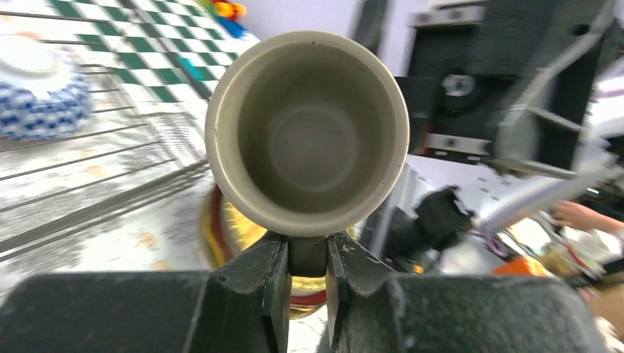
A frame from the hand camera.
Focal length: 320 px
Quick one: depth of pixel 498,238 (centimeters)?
~85.7 centimeters
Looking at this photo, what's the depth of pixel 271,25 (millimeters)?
~780 millimeters
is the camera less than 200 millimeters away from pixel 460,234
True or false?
False
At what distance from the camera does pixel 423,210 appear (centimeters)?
~51.5 centimeters
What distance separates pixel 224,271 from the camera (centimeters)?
~7.9 centimeters
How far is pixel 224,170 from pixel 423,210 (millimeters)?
~466 millimeters
